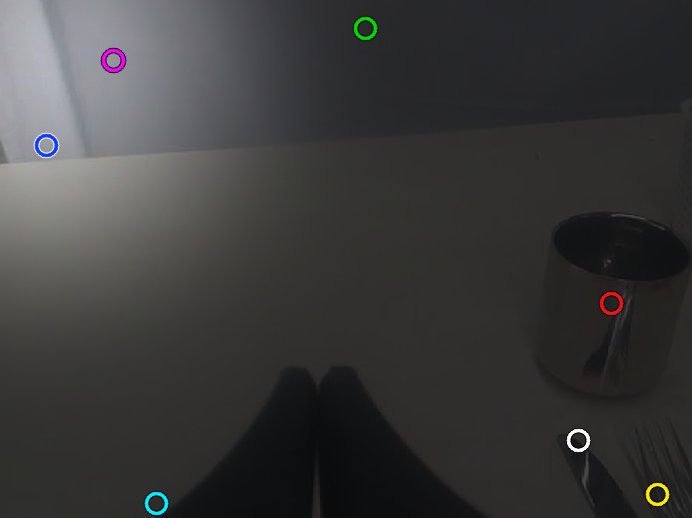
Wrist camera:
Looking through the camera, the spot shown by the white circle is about 357 mm away.
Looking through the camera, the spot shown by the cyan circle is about 338 mm away.
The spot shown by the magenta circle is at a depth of 741 mm.
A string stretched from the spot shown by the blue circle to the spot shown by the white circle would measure 652 mm.
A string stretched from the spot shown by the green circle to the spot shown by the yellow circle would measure 566 mm.
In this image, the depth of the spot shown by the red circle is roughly 344 mm.
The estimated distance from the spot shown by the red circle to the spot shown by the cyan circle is 243 mm.
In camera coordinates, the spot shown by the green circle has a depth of 747 mm.
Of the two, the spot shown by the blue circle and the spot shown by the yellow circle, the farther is the spot shown by the blue circle.
